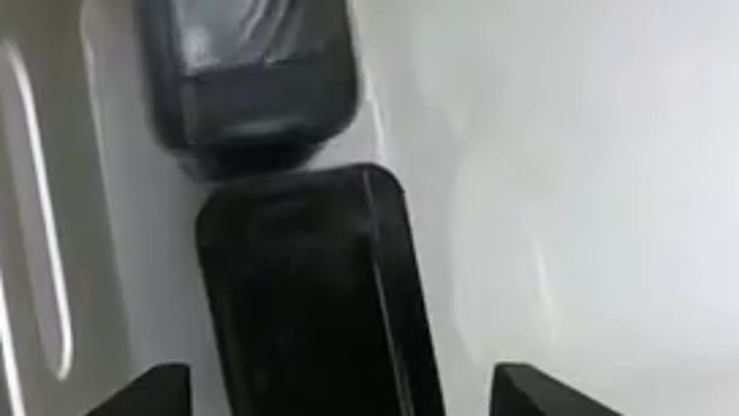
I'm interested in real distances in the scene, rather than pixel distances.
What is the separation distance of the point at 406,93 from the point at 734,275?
0.091 m

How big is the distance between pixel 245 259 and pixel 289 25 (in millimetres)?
30

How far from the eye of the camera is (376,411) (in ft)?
0.372

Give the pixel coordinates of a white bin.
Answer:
[672,112]

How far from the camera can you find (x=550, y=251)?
0.705 ft

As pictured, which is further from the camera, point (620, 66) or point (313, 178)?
point (620, 66)

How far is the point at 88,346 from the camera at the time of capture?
19.0 cm

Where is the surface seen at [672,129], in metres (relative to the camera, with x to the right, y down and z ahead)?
(0.071, -0.018, 0.220)

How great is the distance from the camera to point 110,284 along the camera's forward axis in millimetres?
197

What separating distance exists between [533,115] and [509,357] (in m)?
0.058

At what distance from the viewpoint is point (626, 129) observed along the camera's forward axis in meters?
0.218

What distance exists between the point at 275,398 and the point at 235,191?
0.027 metres

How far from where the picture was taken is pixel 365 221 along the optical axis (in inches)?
4.46

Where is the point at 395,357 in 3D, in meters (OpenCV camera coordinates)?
(0.003, 0.019, 0.114)

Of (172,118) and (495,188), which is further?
(495,188)

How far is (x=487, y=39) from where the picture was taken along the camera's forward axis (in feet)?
0.696

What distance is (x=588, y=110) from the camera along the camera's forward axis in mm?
216
